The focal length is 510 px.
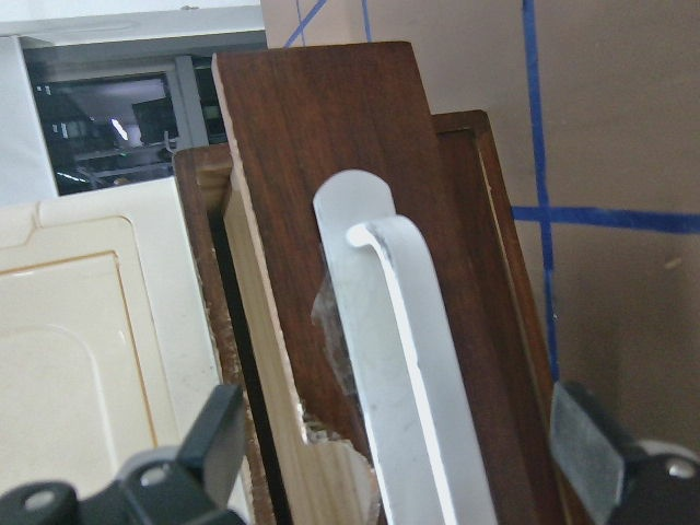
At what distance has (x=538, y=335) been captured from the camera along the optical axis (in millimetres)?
336

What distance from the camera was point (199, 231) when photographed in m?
0.29

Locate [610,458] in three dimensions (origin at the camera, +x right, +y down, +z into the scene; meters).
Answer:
(0.053, 0.042, 0.107)

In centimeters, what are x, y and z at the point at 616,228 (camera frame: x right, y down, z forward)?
(13.4, -1.7, 26.6)

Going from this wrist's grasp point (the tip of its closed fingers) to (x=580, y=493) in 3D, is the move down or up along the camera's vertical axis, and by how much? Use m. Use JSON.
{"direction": "down", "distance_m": 0.018}

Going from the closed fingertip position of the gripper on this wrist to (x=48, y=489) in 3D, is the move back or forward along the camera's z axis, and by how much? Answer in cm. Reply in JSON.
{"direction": "back", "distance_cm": 6.7}

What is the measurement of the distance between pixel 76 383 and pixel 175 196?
0.12m

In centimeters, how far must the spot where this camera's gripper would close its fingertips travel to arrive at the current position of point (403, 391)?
1.0

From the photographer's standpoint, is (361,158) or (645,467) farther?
(361,158)

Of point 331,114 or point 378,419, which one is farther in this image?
point 331,114

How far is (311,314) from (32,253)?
188 millimetres

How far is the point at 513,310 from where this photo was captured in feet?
1.09

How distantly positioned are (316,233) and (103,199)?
171 millimetres

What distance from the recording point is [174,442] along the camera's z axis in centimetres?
28.2

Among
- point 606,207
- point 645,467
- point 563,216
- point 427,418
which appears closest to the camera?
point 645,467

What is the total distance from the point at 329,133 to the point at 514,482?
5.90 inches

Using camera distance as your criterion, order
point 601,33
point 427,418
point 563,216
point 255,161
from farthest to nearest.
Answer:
point 563,216, point 601,33, point 255,161, point 427,418

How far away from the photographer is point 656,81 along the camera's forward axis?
22.6 cm

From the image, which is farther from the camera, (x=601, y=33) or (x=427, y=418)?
(x=601, y=33)

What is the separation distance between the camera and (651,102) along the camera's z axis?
23.1 centimetres

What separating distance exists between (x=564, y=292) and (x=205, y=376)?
0.719ft

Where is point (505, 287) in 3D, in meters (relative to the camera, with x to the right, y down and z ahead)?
(0.096, 0.017, 0.334)

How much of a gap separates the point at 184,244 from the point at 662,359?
263 mm

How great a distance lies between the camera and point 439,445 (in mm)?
146

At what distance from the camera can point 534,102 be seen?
11.83 inches

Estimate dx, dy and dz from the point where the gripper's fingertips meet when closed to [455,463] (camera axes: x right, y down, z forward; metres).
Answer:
(0.016, 0.020, -0.012)

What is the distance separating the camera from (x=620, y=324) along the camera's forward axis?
27.9 cm
